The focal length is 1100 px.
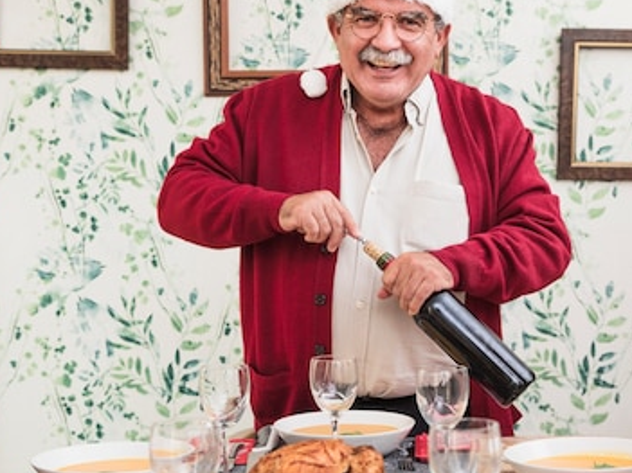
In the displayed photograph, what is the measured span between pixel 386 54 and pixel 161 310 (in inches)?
56.3

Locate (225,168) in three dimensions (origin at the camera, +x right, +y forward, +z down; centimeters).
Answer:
(-20, 253, -16)

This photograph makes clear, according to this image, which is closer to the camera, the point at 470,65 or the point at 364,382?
the point at 364,382

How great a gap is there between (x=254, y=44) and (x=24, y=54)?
0.71m

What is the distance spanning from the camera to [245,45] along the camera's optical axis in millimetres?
3397

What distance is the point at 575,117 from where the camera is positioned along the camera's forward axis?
11.0 ft

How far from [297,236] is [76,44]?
55.2 inches

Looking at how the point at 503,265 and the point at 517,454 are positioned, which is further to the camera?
the point at 503,265

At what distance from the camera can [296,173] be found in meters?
2.46

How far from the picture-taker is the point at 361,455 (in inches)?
57.7

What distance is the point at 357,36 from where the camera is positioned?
241cm

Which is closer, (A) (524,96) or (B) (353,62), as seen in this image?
(B) (353,62)

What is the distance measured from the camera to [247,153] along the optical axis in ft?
8.36

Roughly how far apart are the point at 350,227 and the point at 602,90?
1502 mm

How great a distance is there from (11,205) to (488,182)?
169 centimetres

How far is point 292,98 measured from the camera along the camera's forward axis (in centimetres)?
256

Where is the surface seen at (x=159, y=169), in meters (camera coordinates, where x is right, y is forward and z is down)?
(-0.49, 3.45, -0.21)

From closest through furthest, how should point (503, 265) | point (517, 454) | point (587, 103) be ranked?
point (517, 454)
point (503, 265)
point (587, 103)

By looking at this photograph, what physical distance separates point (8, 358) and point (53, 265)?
33cm

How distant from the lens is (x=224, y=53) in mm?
3392

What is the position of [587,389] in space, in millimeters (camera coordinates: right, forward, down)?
(852, 3403, 480)

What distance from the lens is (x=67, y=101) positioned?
11.3 ft

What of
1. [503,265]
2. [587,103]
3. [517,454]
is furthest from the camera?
[587,103]
